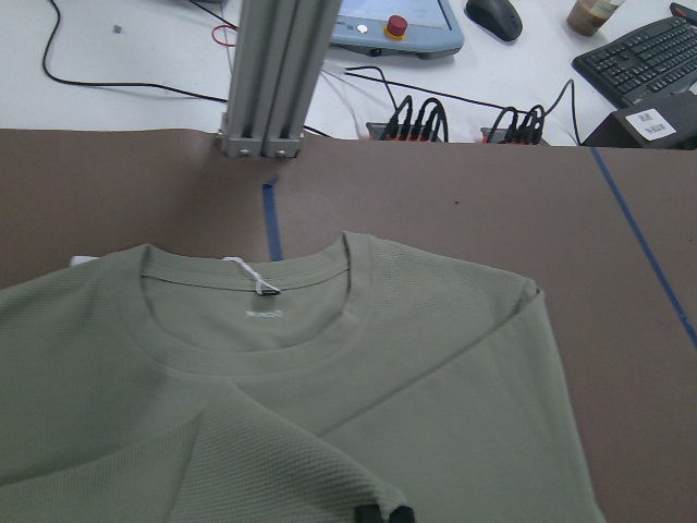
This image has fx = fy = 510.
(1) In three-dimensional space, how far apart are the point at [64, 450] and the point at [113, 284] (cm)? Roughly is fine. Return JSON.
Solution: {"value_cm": 11}
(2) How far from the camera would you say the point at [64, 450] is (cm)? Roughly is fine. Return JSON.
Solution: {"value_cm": 30}
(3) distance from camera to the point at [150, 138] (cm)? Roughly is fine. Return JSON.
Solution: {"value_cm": 43}
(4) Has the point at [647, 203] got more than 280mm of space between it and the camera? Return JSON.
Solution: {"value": true}
